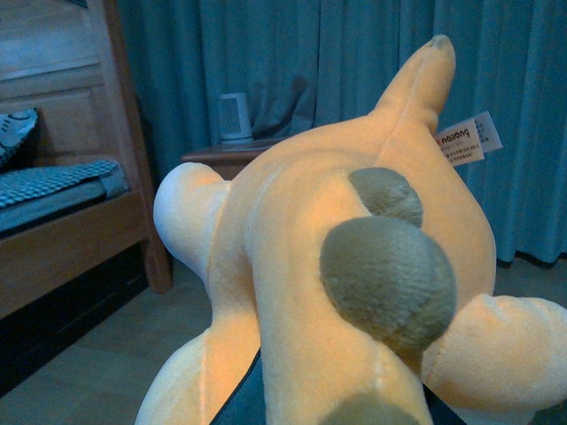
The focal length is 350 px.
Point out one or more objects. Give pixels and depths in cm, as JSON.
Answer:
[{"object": "plush toy", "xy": [291, 231], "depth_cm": 7.0}]

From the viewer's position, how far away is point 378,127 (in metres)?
0.158

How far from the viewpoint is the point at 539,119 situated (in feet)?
3.504

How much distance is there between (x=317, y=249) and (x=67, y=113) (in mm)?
1287

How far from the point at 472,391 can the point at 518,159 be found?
1.228 metres

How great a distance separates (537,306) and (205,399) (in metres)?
0.121

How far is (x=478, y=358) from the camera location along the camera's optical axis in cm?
11.4

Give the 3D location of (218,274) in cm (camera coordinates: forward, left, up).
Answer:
(12.5, 2.3, -2.0)

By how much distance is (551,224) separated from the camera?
113.2cm

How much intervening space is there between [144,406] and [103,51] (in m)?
1.088

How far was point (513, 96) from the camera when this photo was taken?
42.49 inches

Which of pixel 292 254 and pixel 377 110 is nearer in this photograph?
pixel 292 254

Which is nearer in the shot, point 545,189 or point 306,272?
point 306,272

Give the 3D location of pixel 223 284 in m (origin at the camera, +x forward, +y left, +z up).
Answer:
(0.123, 0.021, -0.024)

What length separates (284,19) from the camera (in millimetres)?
1262

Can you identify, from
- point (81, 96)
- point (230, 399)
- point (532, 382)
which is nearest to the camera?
point (230, 399)

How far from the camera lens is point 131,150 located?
1.048 metres

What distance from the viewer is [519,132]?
1085mm
